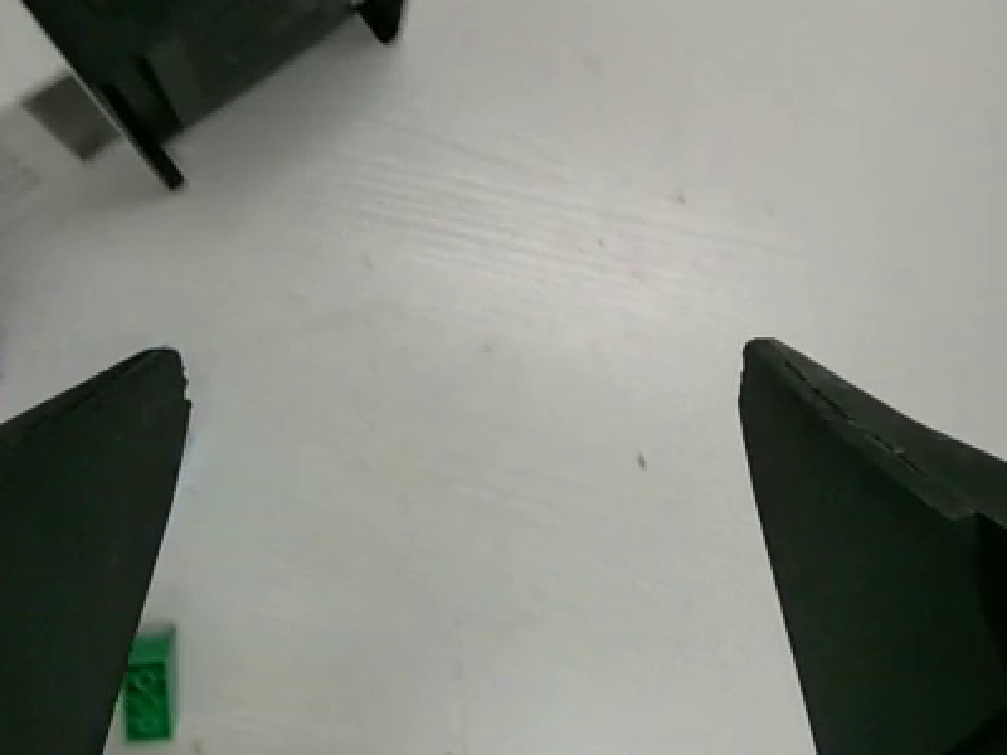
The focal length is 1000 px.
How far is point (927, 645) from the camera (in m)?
0.084
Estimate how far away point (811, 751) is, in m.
0.374
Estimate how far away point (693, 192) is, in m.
0.406
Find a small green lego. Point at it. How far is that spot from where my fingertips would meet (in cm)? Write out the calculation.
Where the fingertips would meet: at (461, 365), depth ≈ 14.9 cm
Small green lego: at (152, 663), depth ≈ 33.1 cm
Ahead = object depth − fingertip depth = 33.1 − 14.9 = 18.2 cm
Right of the fingertips ≈ -11.0 cm
Down from the fingertips ≈ 12.4 cm
Total distance = √(ahead² + right² + down²) = √(18.2² + (-11.0)² + 12.4²) = 24.6 cm
